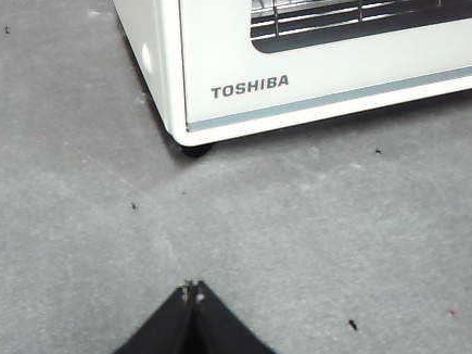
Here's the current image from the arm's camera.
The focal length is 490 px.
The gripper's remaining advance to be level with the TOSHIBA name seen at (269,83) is 14.5 cm.
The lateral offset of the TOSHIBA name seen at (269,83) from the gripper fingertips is 3.7 cm right.
